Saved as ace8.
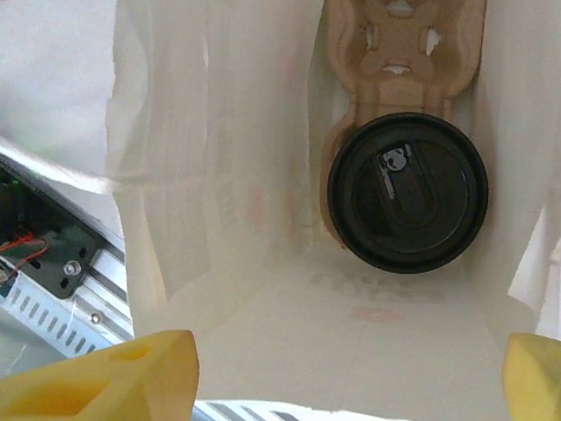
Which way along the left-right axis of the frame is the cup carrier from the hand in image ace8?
Right
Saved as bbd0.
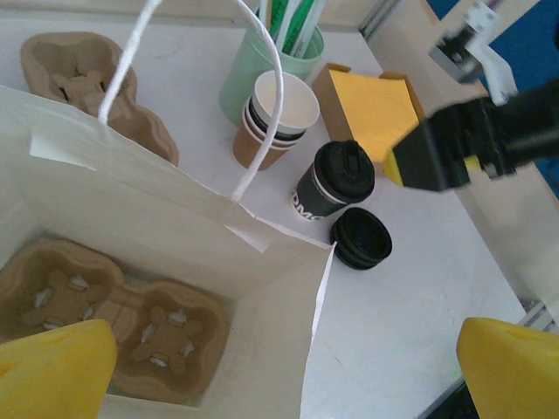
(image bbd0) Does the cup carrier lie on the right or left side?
Left
